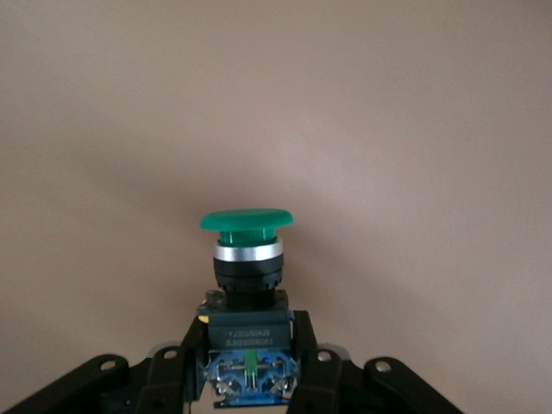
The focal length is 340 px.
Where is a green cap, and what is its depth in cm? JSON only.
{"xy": [247, 228], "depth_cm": 13.1}
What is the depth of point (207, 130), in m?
0.259
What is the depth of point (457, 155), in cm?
25.4
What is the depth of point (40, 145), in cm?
26.3
